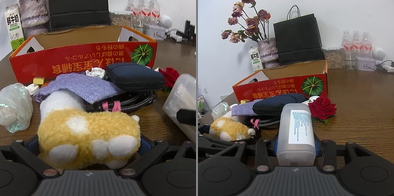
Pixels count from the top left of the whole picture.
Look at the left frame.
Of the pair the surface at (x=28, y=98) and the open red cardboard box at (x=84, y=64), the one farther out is the open red cardboard box at (x=84, y=64).
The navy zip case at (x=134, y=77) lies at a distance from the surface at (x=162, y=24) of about 0.667 m.
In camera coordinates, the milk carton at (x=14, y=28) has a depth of 0.484 m.
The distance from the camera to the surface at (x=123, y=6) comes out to 0.589 m.
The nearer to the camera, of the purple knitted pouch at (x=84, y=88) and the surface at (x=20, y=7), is the purple knitted pouch at (x=84, y=88).
